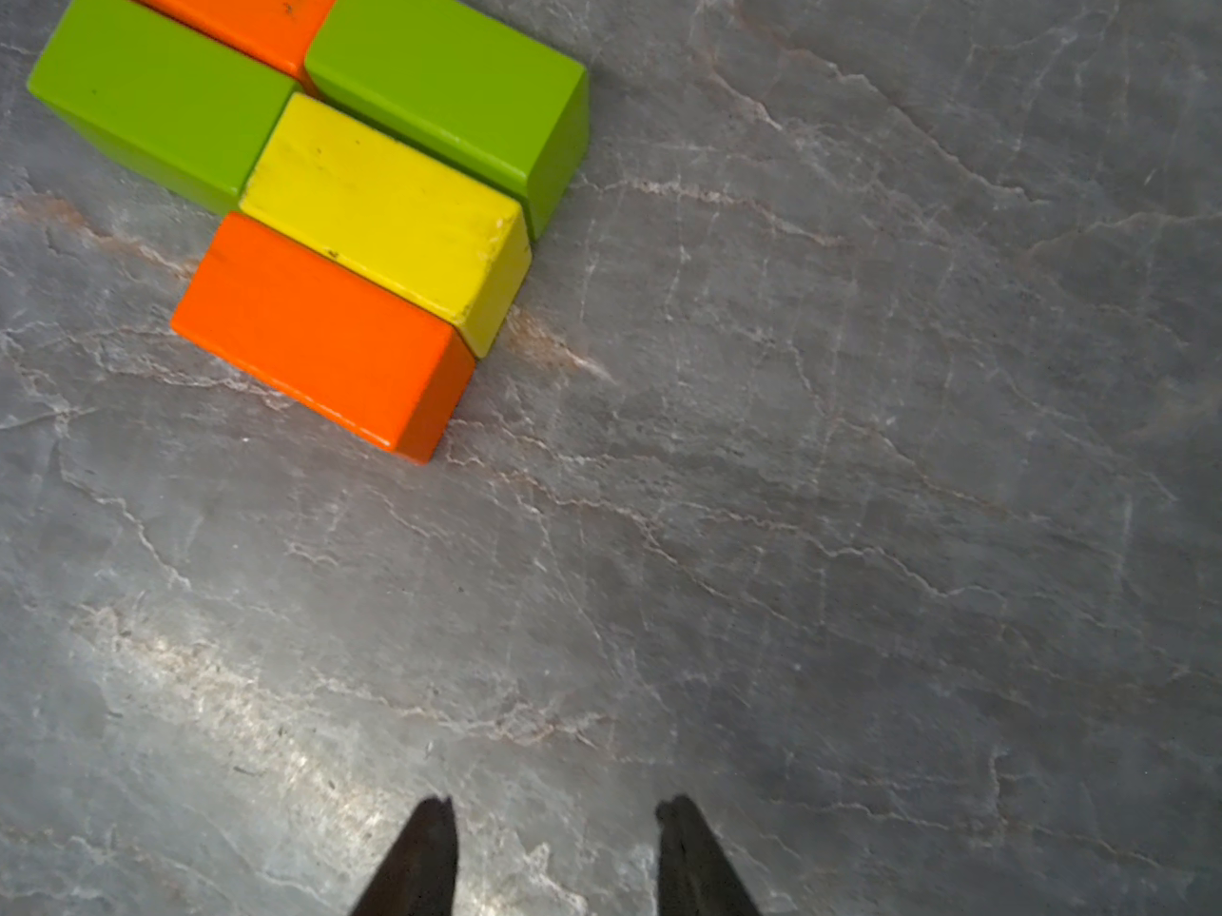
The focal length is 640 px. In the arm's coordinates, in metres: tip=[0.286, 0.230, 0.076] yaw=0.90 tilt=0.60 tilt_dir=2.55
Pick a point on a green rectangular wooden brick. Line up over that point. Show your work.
Green rectangular wooden brick: at (172, 102)
Going straight down, the gripper lands at: (562, 734)
Error right in the picture ≈ -0.091 m
Error up in the picture ≈ 0.139 m
Picture right, in the arm's axes = (cos(yaw), sin(yaw)) = (cos(0.90), sin(0.90)) = (0.622, 0.783)
Picture up, in the arm's axes = (-sin(yaw), cos(yaw)) = (-0.783, 0.622)
Move = error right × picture right + error up × picture up = -0.091 × (0.622, 0.783) + 0.139 × (-0.783, 0.622) = (-0.165, 0.015) m
Target = tip + move = (0.286, 0.230) + (-0.165, 0.015) = (0.121, 0.245) m
Distance to move = √((-0.165)² + 0.015²) = 0.166 m
Lined up to begin with (within 0.02 m)? 0.166 ≥ 0.02, so no
